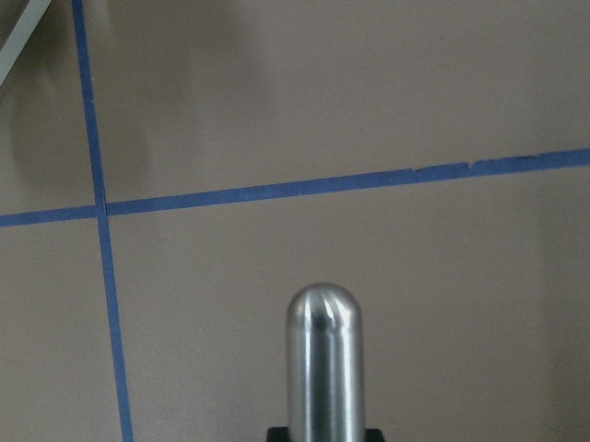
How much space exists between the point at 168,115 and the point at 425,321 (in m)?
0.228

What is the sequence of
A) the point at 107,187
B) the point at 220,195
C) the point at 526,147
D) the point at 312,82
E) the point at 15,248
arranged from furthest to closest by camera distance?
1. the point at 15,248
2. the point at 107,187
3. the point at 220,195
4. the point at 312,82
5. the point at 526,147

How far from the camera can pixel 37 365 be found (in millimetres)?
358

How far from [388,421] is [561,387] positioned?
10.6 cm

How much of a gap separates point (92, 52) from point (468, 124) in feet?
0.906

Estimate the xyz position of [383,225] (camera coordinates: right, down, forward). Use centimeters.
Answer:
(5.6, 0.1, 27.5)

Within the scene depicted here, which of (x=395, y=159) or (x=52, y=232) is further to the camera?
(x=52, y=232)

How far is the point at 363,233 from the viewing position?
0.279m

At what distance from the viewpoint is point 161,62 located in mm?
310

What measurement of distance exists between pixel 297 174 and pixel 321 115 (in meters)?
0.042

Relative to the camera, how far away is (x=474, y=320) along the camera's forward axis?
26.4 centimetres

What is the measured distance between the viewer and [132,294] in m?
0.328

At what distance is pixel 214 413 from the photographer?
1.029 feet

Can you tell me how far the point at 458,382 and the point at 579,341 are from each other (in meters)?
0.073

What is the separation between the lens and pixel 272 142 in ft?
0.957

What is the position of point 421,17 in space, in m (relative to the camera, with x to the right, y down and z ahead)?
(0.077, -0.126, 0.261)

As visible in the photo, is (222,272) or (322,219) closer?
(322,219)

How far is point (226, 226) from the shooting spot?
0.304 meters

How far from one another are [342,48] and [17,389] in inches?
14.99

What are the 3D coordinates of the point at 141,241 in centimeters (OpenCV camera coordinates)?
(-11.6, 1.4, 32.3)

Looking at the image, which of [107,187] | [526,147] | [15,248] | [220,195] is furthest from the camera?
[15,248]

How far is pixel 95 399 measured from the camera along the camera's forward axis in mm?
343

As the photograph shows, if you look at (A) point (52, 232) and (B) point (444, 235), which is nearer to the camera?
(B) point (444, 235)
